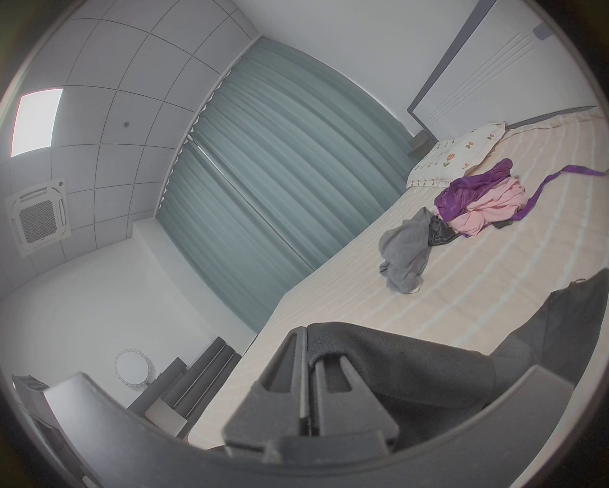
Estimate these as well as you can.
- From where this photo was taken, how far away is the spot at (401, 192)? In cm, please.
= 139.5
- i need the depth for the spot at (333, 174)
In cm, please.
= 150.9
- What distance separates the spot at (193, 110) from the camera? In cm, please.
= 151.4
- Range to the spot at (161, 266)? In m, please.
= 2.037
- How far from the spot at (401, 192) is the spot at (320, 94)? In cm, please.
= 125.8
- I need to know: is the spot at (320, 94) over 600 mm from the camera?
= yes
